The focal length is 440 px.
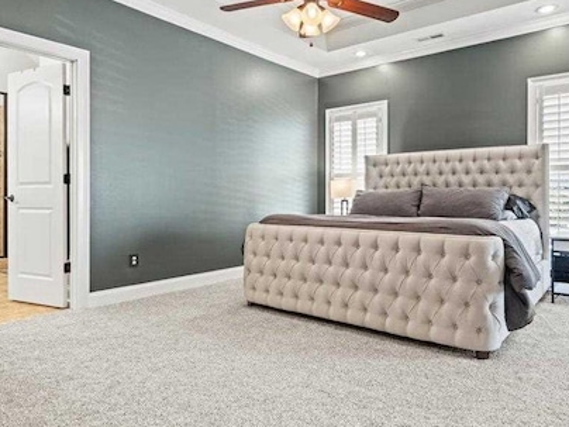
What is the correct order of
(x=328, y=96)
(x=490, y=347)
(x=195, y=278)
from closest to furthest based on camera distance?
(x=490, y=347)
(x=195, y=278)
(x=328, y=96)

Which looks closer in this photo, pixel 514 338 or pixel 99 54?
pixel 514 338

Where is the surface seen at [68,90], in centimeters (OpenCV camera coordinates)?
(-188, -108, 400)

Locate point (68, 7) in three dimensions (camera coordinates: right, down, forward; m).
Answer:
(-1.83, -1.76, 3.85)

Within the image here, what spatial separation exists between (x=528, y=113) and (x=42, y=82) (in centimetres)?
485

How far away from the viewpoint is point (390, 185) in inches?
215

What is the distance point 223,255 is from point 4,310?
212 cm

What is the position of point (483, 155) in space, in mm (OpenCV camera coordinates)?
(2214, -640, 4714)

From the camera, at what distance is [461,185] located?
4.86 m

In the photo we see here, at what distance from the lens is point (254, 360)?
265 centimetres

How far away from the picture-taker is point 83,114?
3.98 meters

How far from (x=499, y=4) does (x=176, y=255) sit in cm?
412

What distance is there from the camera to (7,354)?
287 cm

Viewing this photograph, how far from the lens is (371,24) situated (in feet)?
16.7

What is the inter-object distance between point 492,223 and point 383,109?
10.6 feet

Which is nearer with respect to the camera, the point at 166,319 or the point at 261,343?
the point at 261,343

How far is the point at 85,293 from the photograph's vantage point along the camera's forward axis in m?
4.03

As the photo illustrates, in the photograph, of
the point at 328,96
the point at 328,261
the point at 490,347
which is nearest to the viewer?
the point at 490,347

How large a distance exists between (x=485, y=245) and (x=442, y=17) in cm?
309

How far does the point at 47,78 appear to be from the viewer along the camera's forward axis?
13.6ft

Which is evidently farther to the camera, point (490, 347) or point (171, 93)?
point (171, 93)

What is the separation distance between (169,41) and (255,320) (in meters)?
3.00

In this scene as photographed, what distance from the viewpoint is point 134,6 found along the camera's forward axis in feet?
14.0
